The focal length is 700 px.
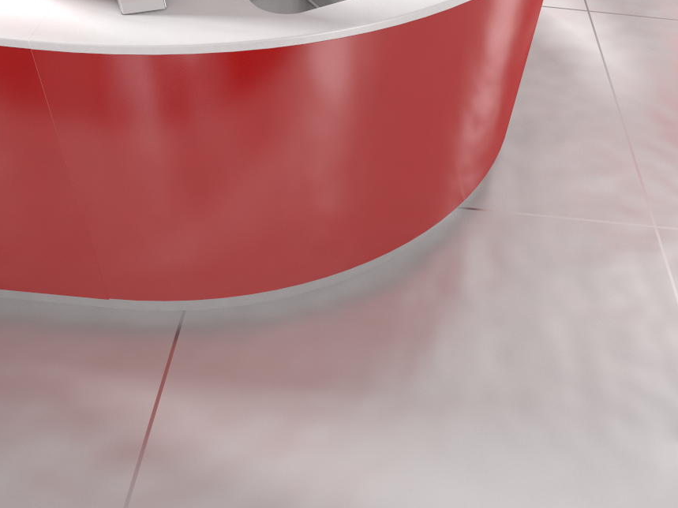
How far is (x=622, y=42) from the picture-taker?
10.5 feet

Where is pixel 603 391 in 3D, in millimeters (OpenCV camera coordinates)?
(735, 383, 1919)

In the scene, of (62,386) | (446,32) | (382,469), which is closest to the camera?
(446,32)

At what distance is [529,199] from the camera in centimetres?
244

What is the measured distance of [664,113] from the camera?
2842 millimetres

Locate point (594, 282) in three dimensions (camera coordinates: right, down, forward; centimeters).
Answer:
(81, 9, 219)

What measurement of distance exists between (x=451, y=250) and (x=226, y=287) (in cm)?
75

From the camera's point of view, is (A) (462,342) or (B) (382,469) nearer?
(B) (382,469)

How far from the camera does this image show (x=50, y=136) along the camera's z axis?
1.53 metres

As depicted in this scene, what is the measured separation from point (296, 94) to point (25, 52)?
0.54 meters

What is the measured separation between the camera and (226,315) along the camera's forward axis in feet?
6.69

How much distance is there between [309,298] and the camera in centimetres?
209

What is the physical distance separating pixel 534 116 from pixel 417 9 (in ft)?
4.57

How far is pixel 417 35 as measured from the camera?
5.15ft

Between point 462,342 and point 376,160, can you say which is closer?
point 376,160

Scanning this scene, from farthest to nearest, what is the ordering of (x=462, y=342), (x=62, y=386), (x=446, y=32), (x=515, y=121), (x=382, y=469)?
(x=515, y=121) > (x=462, y=342) > (x=62, y=386) > (x=382, y=469) > (x=446, y=32)

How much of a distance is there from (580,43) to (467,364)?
192 centimetres

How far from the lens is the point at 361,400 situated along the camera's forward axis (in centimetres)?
187

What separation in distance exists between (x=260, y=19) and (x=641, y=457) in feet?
4.68

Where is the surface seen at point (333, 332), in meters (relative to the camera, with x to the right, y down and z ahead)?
(-0.02, 0.23, 2.01)

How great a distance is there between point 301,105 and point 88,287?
0.81 m

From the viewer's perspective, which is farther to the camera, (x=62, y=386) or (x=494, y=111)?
(x=494, y=111)

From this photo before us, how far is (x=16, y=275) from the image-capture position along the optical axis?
74.7 inches
